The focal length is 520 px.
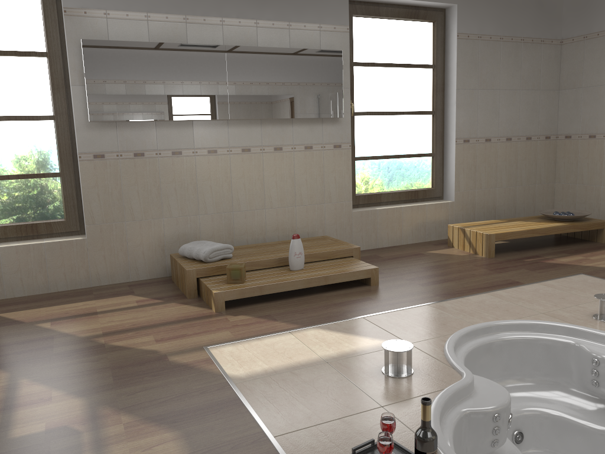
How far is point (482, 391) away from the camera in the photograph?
2396 millimetres

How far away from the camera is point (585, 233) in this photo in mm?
5380

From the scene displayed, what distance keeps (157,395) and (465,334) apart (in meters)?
1.68

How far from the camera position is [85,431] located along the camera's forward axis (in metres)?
2.09

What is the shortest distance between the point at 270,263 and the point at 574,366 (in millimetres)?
2145

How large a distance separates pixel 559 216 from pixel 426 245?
4.30 feet

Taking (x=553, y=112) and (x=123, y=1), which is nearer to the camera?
(x=123, y=1)

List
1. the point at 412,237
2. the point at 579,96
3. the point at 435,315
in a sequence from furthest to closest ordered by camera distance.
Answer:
the point at 579,96 → the point at 412,237 → the point at 435,315

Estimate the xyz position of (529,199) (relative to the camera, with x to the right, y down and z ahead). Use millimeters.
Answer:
(2648, -320, 6107)

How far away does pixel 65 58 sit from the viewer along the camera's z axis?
4.08 meters

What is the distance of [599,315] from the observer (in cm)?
310

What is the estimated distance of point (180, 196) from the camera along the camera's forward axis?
4.41 meters

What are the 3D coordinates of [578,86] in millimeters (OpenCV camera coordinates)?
(3075, -1572, 5845)

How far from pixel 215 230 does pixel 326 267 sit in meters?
1.13

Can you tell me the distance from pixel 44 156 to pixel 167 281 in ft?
4.51

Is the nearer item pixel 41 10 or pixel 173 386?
pixel 173 386

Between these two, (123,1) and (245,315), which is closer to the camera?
(245,315)

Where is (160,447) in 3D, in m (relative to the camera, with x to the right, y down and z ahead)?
(-0.53, 0.82, 1.95)

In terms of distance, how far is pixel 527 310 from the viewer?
3314mm

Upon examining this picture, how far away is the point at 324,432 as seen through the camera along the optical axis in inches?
79.6

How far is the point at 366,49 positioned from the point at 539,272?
2650 millimetres

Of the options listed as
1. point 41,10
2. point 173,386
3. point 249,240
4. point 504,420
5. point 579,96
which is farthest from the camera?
point 579,96

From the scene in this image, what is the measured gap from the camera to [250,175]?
15.2 feet
